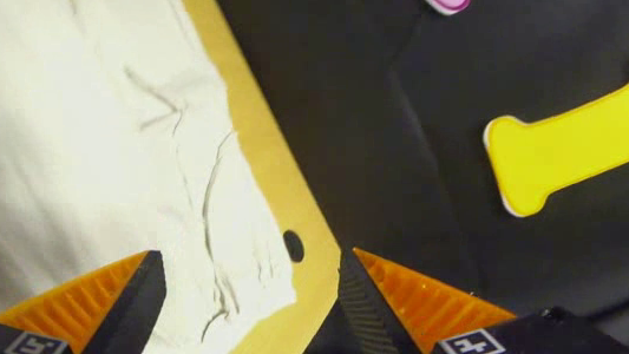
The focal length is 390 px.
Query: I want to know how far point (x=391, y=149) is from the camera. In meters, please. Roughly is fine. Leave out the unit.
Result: 0.54
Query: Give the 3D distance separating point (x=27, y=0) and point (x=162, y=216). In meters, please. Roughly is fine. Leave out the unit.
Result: 0.26
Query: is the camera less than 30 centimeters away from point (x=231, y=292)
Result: No
